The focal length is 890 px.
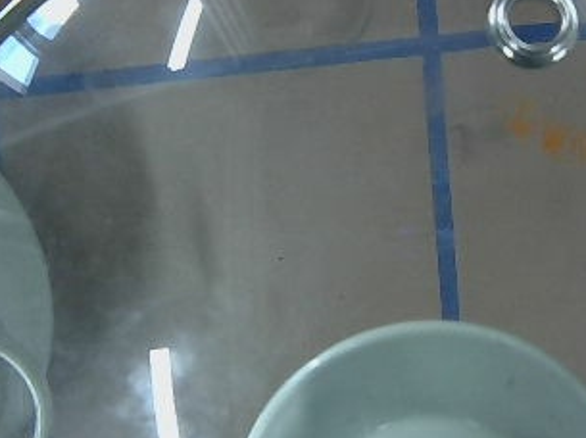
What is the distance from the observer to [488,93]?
1.588 feet

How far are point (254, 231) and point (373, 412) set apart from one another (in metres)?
0.343

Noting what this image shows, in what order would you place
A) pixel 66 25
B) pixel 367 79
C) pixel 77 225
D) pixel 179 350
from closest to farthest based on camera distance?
pixel 66 25
pixel 77 225
pixel 179 350
pixel 367 79

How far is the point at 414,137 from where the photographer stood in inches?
18.54

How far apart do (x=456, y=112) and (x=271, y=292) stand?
141 mm

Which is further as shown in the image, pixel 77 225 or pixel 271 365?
pixel 271 365

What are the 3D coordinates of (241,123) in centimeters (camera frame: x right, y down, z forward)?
(-2.7, -5.1, 47.6)

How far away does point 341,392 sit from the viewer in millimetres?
155

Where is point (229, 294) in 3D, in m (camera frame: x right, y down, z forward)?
(-0.033, 0.040, 0.474)

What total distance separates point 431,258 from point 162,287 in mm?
140

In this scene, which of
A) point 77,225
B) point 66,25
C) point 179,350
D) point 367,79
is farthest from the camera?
point 367,79

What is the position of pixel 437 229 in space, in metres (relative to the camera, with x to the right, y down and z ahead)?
(0.076, 0.006, 0.466)

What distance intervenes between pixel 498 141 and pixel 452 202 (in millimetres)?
41

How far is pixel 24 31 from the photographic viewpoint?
194 millimetres

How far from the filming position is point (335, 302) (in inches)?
20.20

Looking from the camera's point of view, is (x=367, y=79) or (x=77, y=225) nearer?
(x=77, y=225)

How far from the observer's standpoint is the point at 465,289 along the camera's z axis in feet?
1.535

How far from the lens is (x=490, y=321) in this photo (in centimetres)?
47.6

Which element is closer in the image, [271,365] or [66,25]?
[66,25]

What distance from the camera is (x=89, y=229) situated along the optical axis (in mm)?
427

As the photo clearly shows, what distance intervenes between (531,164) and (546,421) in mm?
331

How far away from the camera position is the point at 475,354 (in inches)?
6.11
